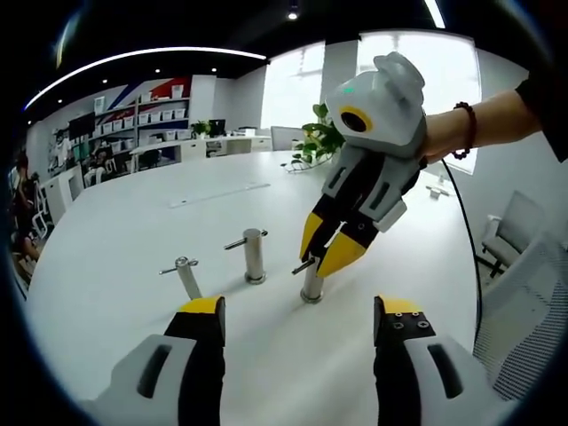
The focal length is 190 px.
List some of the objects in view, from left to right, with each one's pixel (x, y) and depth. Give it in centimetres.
- white storage bin: [169, 135], 386.0 cm
- white storage bin: [177, 90], 351.0 cm
- white storage bin: [181, 134], 405.8 cm
- green potted plant: [201, 129], 279.5 cm
- black computer monitor: [216, 126], 322.0 cm
- gray mesh chair: [282, 138], 163.3 cm
- green potted plant: [322, 140], 75.4 cm

